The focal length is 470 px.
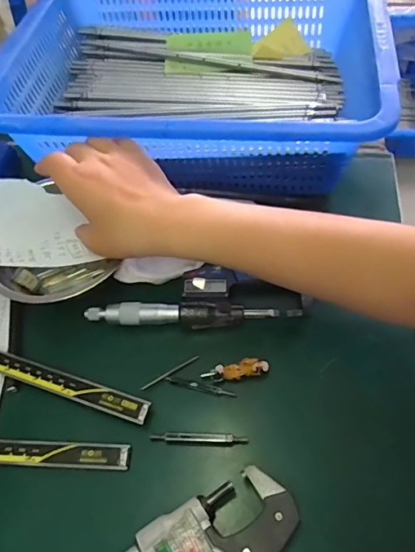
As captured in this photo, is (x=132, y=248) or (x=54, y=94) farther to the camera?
(x=54, y=94)

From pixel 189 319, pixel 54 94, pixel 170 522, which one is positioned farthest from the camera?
pixel 54 94

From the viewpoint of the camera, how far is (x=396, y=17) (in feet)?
4.291

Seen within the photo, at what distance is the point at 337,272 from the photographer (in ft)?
0.981

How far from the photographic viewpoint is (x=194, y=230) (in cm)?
31.7

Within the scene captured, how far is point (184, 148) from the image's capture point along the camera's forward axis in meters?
0.393

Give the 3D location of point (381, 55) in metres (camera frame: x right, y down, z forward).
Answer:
(0.145, -0.184, 0.383)

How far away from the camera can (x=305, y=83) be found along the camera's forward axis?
459 millimetres

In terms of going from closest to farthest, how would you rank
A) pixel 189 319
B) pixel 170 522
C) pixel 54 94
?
pixel 170 522 → pixel 189 319 → pixel 54 94

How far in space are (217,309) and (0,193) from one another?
0.207 m

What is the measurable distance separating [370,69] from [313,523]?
1.155ft

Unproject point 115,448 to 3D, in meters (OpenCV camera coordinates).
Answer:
(-0.064, 0.120, 0.330)

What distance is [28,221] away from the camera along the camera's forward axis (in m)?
0.400

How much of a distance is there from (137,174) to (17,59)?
0.203m

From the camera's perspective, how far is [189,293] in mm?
376

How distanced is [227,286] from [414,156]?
126.1 cm

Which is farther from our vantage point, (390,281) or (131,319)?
(131,319)

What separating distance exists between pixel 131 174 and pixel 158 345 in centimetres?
14.5

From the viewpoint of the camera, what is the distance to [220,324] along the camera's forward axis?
0.367 metres

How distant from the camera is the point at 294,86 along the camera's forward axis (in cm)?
45.9

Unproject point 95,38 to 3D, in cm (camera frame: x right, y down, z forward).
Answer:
(-12.5, -26.6, 52.0)

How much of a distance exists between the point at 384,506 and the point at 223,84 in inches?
15.60

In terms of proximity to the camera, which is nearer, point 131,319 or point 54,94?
point 131,319
